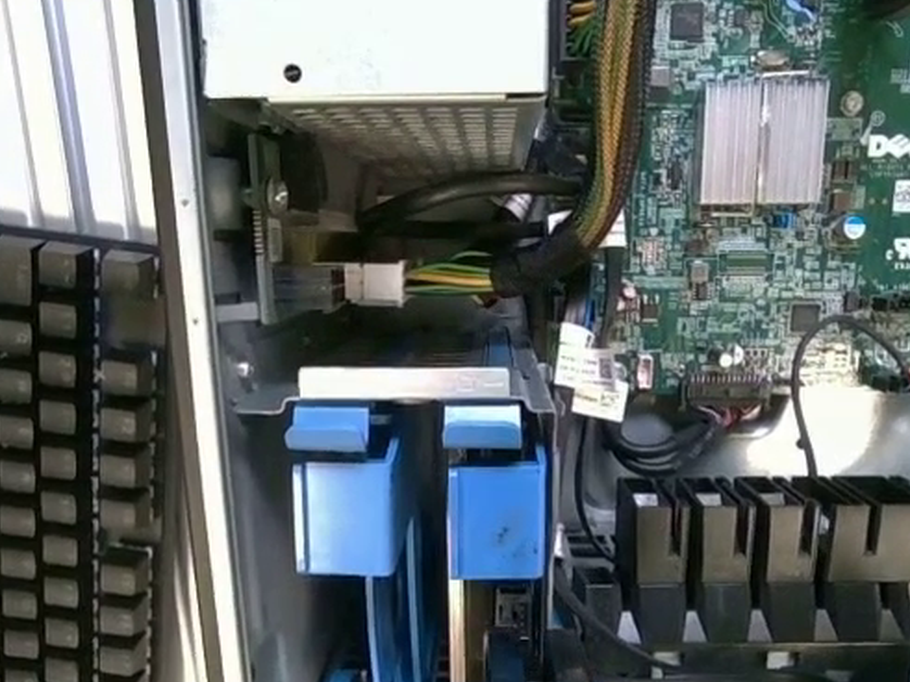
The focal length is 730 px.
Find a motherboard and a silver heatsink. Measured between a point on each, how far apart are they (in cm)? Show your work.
Motherboard: at (808, 189), depth ≈ 26.5 cm
Silver heatsink: at (764, 125), depth ≈ 26.1 cm
Gap across the image ≈ 2.8 cm
Depth gap = 26.5 - 26.1 = 0.4 cm
Total distance = √(gap across the image² + depth gap²) = √(2.8² + 0.4²) = 2.8 cm
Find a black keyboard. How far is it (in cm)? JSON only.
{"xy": [23, 492], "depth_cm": 30.2}
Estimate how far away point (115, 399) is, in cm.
28.9
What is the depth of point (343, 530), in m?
0.16
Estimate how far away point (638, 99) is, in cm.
19.7
